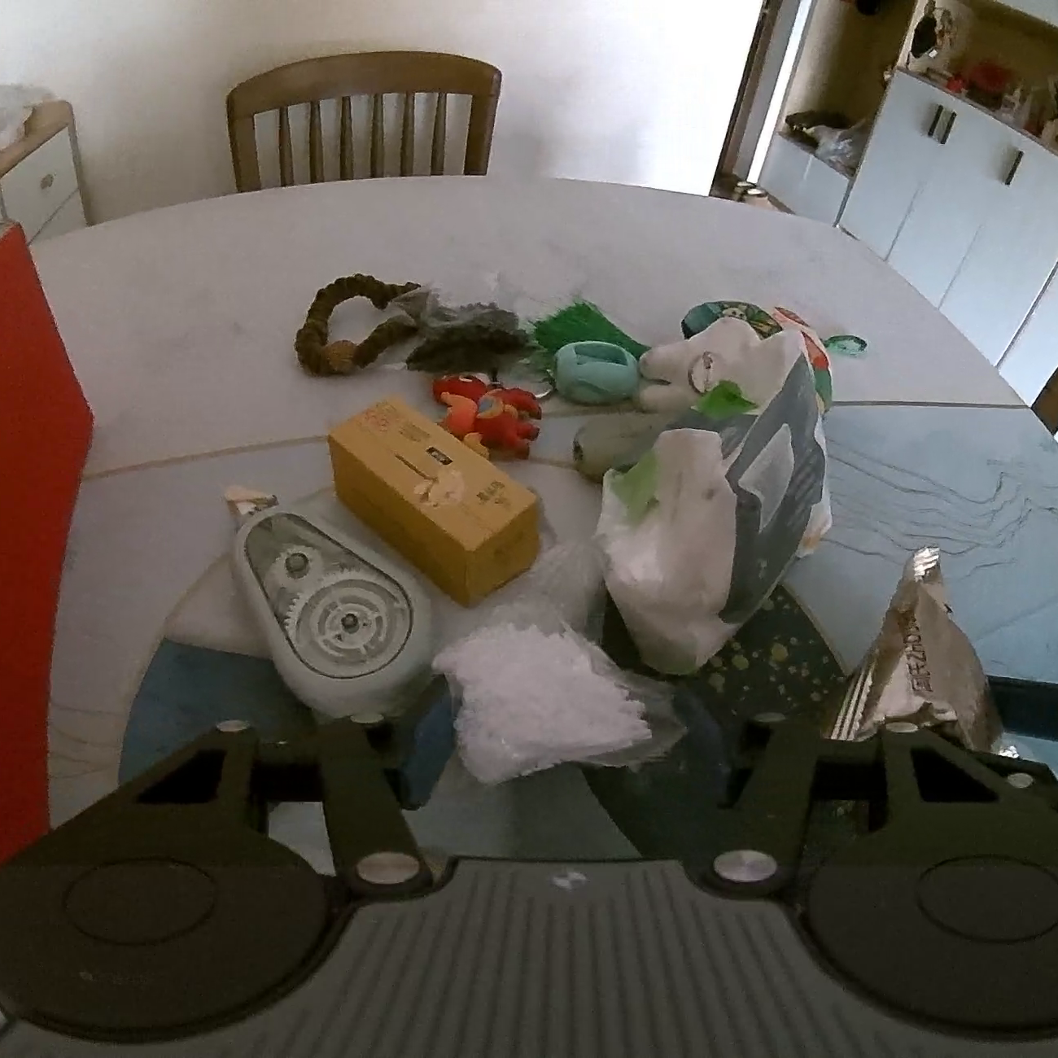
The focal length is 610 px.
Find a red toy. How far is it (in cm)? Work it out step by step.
Location: (488, 411)
Opposite edges: (448, 407), (538, 432)
Size in the image = sqrt((538 - 448)**2 + (432 - 407)**2) = 93 px
Physical size ~ 3.7 cm
Distance = focal length * physical size / size in the image = 610 * 3.7 / 93 = 24.3 cm
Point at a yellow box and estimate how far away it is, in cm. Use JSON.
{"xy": [431, 496], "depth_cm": 18.0}
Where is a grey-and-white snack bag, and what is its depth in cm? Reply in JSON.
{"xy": [728, 521], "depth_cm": 15.0}
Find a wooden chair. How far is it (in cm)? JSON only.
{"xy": [362, 122], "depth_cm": 80.0}
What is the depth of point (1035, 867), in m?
0.05
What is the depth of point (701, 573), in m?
0.16
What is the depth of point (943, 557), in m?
0.25
